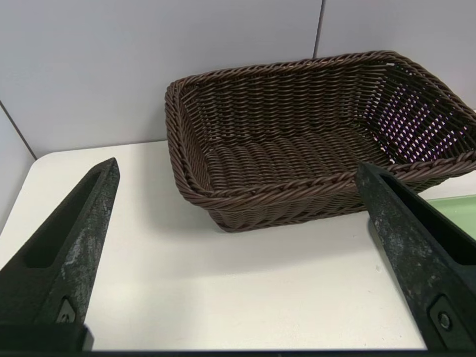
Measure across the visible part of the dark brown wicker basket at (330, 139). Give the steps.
Real size ≈ 19.0 cm
Edges: (322, 58), (345, 214)
Apparent size = √((345 - 322)² + (214 - 58)²) = 158 px
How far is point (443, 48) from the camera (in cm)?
39.9
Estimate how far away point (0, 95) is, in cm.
39.9
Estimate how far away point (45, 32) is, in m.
0.349
